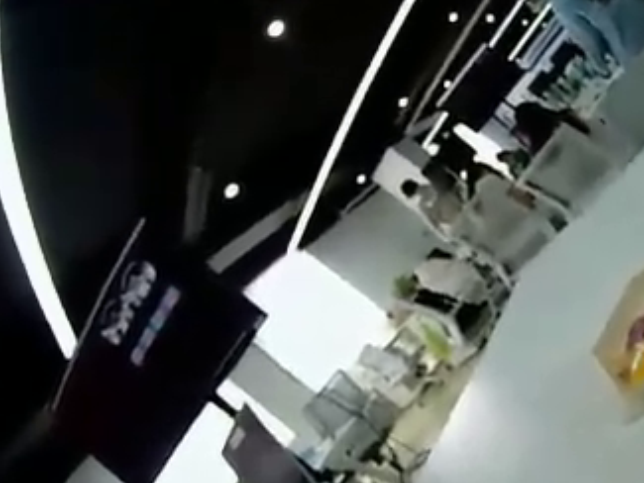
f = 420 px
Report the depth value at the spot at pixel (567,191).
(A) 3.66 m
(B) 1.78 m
B
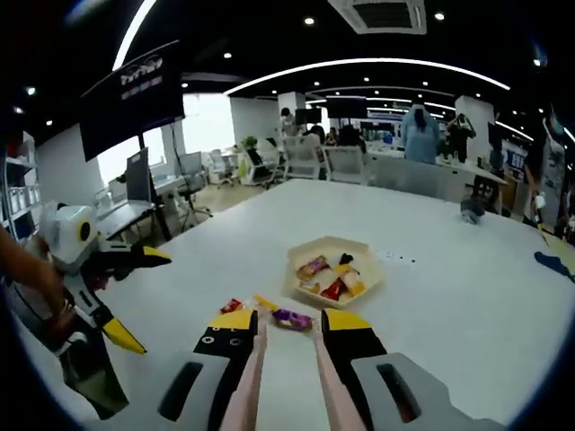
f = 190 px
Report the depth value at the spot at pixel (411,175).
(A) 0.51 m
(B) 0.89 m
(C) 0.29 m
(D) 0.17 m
B
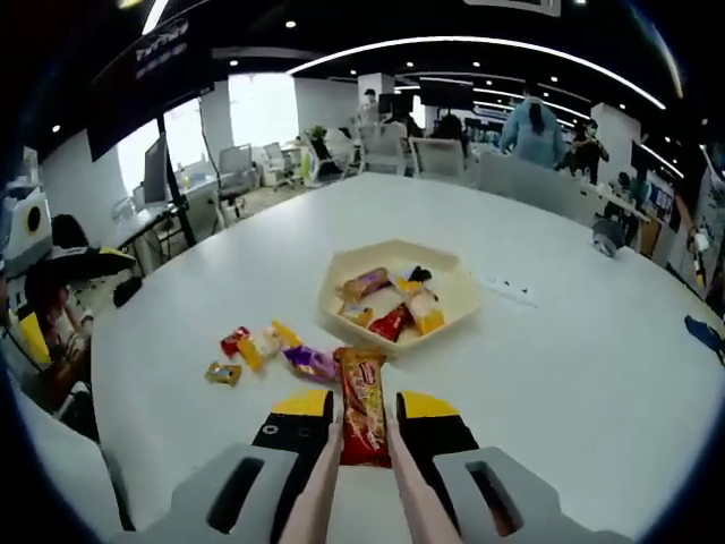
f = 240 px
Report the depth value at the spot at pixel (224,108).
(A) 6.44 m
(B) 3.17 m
B
